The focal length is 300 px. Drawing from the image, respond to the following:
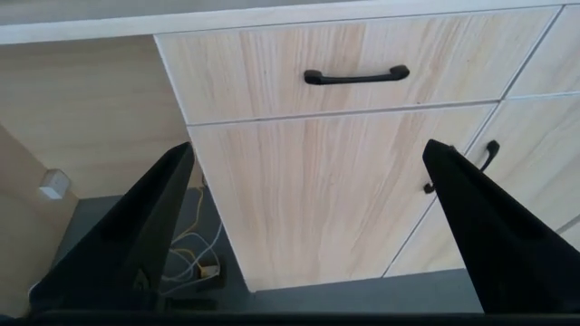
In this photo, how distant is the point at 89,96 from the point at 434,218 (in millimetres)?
1068

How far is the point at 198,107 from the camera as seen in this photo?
14.37 inches

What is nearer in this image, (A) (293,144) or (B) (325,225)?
(A) (293,144)

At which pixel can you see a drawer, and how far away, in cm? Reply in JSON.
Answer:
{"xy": [271, 62], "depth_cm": 33.1}

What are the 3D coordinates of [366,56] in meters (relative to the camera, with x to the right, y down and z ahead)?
(0.089, -0.122, 0.343)

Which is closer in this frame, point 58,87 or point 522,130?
point 522,130

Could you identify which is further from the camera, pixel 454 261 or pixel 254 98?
pixel 454 261

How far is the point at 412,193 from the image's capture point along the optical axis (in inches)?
24.73

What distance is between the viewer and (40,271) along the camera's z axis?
1.117 metres

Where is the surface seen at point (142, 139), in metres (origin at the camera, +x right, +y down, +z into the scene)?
(-0.541, -0.089, 1.105)

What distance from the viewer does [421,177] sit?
1.905 ft

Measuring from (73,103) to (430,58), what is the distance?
1.045m

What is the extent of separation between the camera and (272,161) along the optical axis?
471 mm

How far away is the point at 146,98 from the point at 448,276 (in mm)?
1212

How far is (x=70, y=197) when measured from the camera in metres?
1.296

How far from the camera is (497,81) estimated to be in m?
0.412

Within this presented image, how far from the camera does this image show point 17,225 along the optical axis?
3.435ft

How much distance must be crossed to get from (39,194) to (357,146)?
49.93 inches
